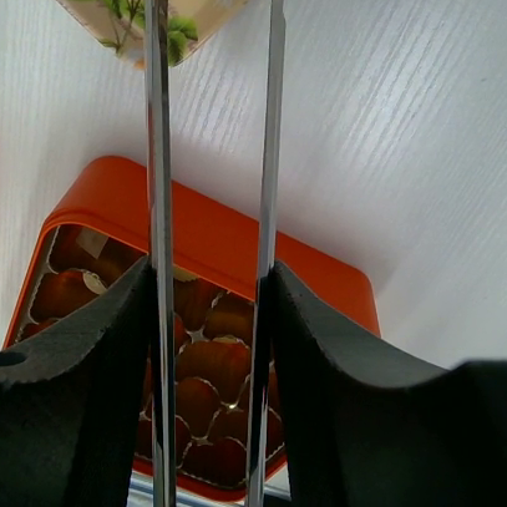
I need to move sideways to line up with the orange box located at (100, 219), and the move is 5.0 centimetres to the left.
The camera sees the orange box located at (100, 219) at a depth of 21.6 centimetres.
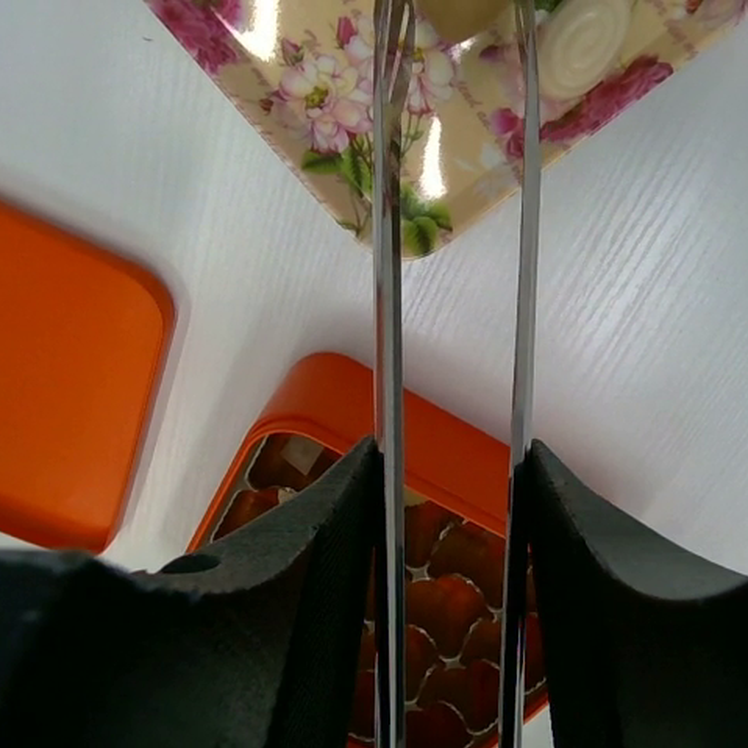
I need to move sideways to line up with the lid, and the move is 17.8 centimetres to the left.
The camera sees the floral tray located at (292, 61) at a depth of 21.5 centimetres.
